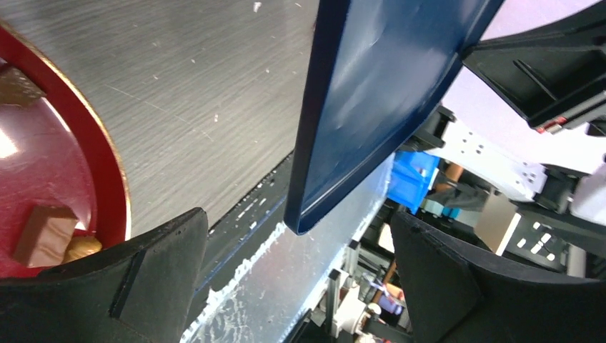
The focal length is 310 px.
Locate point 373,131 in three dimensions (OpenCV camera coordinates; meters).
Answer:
(0.041, -0.024, 0.177)

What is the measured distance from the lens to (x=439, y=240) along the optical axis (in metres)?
0.097

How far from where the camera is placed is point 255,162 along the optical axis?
362 mm

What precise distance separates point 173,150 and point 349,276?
89.5cm

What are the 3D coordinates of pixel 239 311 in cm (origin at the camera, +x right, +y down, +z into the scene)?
(-9.6, 20.9, 46.8)

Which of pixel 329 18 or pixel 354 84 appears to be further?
pixel 354 84

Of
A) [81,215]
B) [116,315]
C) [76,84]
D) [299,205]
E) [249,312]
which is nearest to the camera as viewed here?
[116,315]

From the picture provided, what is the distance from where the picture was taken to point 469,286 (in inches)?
3.03

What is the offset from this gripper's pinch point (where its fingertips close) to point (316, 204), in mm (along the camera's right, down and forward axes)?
(11, 0, 27)

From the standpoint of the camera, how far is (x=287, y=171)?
43.9cm

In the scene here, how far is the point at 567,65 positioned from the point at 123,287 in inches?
11.70

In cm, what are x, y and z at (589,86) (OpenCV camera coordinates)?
(20.6, -6.3, 21.9)

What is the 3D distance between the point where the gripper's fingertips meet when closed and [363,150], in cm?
6.3

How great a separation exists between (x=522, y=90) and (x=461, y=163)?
286mm

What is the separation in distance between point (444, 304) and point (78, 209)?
0.223m

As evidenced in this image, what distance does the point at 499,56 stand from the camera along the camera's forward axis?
22.3cm

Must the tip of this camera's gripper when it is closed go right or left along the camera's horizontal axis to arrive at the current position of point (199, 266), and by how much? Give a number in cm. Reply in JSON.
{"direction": "left", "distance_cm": 4.3}

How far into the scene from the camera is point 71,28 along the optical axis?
0.168 meters

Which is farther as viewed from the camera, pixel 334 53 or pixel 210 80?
pixel 210 80

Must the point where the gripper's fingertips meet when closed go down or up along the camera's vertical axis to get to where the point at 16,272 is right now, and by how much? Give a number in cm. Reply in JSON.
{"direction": "down", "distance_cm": 4.2}

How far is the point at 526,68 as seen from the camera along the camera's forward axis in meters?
0.226

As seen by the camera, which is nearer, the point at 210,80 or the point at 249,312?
the point at 210,80

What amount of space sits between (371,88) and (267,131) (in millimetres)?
243

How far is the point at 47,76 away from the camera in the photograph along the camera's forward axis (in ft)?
0.493

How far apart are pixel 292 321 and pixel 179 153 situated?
0.601 meters

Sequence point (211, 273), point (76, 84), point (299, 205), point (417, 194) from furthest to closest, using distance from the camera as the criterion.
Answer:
point (417, 194) → point (211, 273) → point (76, 84) → point (299, 205)

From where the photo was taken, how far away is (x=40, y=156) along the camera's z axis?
175mm
